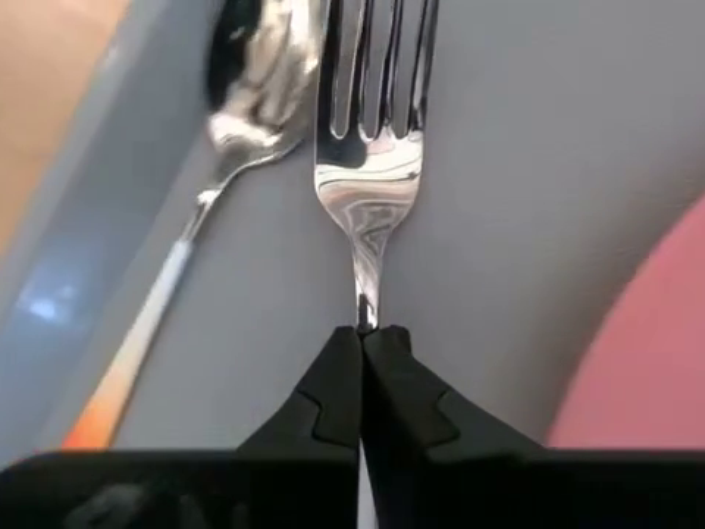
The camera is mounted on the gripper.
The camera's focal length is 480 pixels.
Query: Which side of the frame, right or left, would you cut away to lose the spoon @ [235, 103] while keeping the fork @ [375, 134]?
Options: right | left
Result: left
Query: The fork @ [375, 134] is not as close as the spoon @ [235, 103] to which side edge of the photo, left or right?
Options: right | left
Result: left
